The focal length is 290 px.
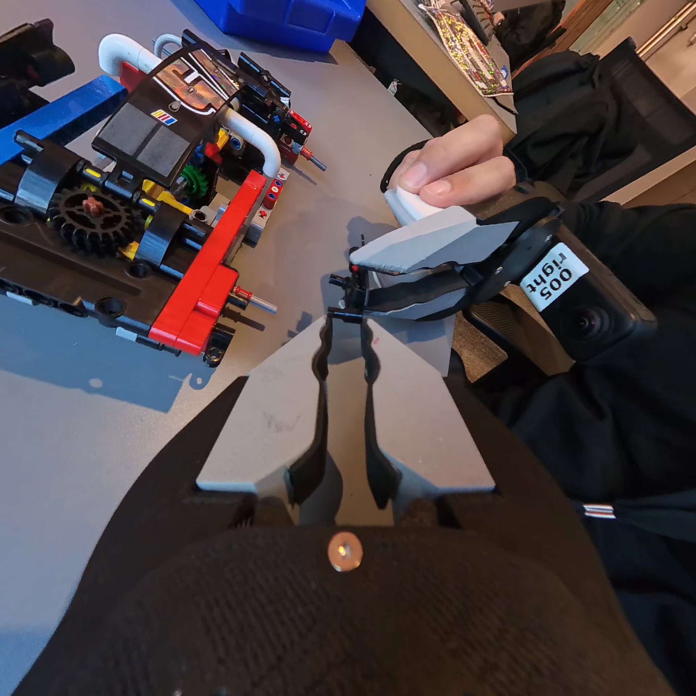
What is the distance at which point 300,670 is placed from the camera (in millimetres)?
38

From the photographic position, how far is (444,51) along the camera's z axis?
422mm

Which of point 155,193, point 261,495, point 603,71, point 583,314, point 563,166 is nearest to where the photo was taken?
point 261,495

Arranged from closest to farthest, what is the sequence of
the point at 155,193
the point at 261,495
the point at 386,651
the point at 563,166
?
1. the point at 386,651
2. the point at 261,495
3. the point at 155,193
4. the point at 563,166

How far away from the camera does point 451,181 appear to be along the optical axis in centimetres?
15.6

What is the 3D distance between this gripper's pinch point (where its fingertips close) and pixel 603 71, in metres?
1.39

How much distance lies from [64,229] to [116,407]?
0.223ft

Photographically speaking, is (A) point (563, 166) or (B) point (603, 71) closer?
(A) point (563, 166)

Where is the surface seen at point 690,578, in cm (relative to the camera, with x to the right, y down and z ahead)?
(19.5, 13.1, 16.6)

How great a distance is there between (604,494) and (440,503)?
0.732ft

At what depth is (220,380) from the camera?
0.474ft

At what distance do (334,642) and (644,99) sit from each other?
1.44 metres

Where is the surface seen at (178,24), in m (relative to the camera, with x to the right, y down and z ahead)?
(-0.142, -0.271, 0.245)

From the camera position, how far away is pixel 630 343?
6.65 inches

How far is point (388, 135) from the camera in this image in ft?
1.29

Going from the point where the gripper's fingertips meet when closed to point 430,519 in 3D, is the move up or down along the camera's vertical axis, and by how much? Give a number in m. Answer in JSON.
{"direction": "down", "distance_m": 0.049}

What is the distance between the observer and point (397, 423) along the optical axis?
7.9 centimetres

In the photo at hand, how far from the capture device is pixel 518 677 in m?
0.04

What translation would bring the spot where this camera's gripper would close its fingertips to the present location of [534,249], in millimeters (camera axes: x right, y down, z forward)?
(127, -52, 46)

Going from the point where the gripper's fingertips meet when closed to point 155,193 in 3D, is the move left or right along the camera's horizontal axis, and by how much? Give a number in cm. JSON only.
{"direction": "left", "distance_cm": 7.7}

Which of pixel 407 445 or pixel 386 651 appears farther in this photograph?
pixel 407 445

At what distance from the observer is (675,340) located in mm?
226

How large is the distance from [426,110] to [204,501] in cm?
64.4

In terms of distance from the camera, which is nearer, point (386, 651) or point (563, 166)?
point (386, 651)

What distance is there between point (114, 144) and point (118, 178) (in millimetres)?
11

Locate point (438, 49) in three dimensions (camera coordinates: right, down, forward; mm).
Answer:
(130, -428, 419)

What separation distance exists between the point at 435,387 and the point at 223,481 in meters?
0.06
